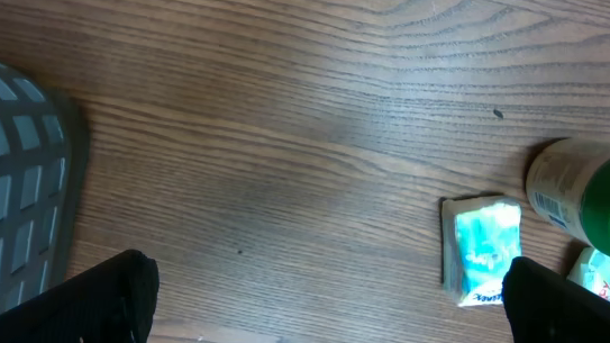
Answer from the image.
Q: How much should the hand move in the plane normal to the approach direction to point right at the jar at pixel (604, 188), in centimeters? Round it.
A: right: 15 cm, down: 4 cm
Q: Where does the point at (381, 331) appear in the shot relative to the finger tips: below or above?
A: below
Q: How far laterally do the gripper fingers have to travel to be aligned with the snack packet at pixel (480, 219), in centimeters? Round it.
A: right: 10 cm
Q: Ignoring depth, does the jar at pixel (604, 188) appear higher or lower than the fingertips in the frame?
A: higher
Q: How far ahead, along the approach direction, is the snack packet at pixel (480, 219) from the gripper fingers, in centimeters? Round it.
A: 13 cm
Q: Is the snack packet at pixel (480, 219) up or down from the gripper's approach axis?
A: down
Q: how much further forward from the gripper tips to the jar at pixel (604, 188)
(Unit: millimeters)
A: 99 mm
